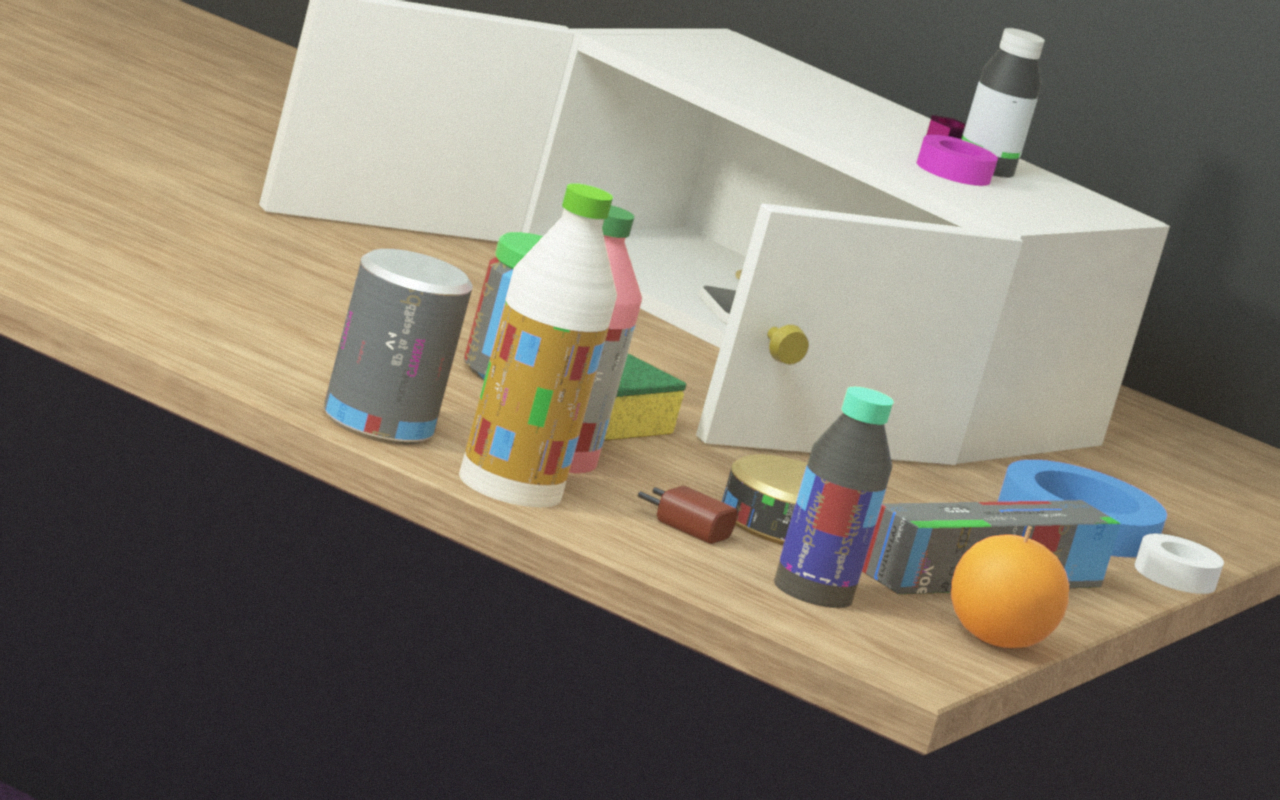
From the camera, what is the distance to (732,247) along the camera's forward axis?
361.4 cm

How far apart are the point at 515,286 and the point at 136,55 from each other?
3.069ft

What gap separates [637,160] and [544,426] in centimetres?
68.8

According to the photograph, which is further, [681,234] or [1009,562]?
[681,234]

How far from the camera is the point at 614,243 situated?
117.57 inches

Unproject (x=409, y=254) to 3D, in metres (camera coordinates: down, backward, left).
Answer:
(-0.094, -2.993, 0.149)

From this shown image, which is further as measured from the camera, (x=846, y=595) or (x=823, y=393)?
(x=823, y=393)

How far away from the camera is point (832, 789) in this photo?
12.326 feet

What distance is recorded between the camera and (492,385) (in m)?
2.916

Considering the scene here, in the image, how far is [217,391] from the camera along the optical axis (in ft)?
9.807

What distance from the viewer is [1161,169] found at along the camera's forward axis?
3.545 metres

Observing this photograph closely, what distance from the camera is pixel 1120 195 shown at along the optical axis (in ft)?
11.695

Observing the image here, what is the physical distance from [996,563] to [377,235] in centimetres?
72.8

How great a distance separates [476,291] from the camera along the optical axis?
335.9 cm

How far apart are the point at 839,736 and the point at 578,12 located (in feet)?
2.059

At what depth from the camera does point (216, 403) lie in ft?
9.812

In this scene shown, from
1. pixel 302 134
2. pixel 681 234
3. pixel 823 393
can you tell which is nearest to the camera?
pixel 823 393

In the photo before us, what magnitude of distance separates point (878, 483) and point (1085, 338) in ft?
1.636

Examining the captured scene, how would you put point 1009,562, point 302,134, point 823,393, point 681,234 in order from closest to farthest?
1. point 1009,562
2. point 823,393
3. point 302,134
4. point 681,234

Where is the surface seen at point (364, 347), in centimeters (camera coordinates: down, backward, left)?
(-3.4, -295.5, 17.6)

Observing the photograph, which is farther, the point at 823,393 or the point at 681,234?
the point at 681,234

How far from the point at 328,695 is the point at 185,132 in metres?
0.631

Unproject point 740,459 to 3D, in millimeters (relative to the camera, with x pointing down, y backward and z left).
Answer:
(39, -3019, -66)
